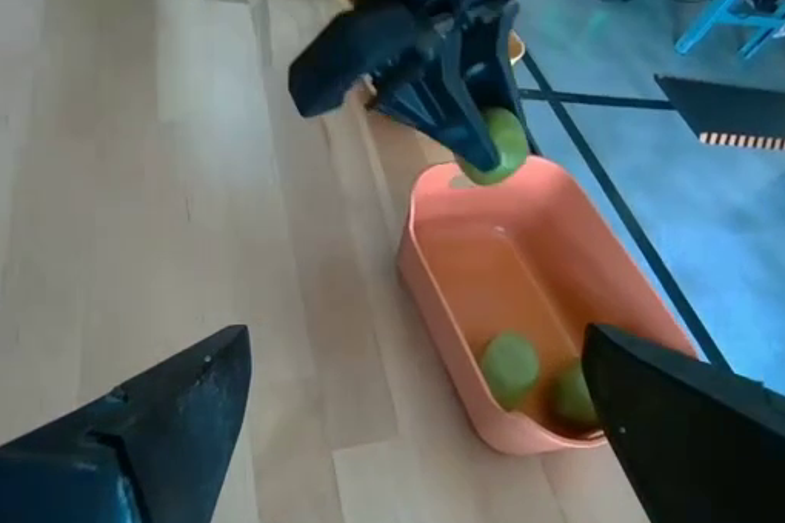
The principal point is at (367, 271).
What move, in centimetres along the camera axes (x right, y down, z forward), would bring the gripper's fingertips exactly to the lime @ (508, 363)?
(8.2, 4.3, 21.1)
